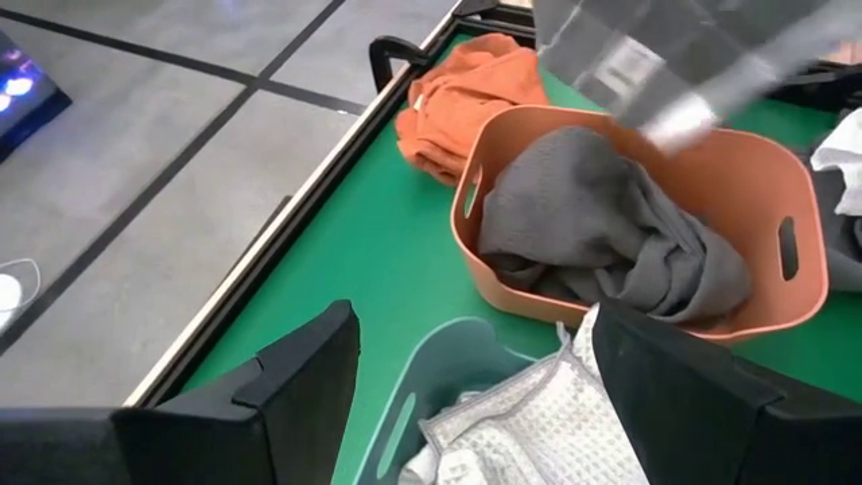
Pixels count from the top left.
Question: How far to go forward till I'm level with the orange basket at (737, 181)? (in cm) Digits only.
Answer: 29.9

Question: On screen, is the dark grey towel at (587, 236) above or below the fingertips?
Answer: above

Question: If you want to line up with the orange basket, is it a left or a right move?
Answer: right

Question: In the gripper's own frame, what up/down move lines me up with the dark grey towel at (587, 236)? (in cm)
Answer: down: 6.5

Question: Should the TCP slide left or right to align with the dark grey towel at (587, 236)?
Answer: right

